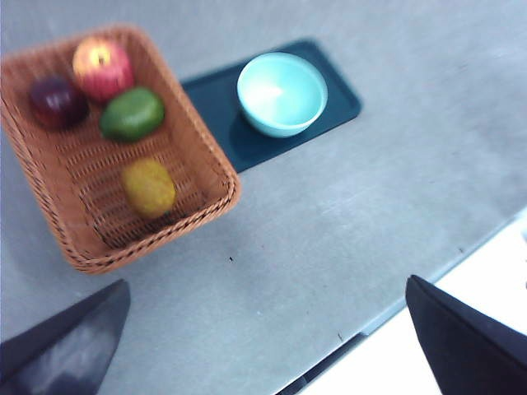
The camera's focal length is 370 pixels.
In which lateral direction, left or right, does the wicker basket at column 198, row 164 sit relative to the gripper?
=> left
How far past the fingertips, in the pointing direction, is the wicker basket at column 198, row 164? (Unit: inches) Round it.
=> 14 in
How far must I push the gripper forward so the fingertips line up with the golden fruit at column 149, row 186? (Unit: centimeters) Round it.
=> 29 cm
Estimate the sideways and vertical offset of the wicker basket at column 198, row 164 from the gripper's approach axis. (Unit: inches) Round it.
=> left by 4 in and down by 2 in
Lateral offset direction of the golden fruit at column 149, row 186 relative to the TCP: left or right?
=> left
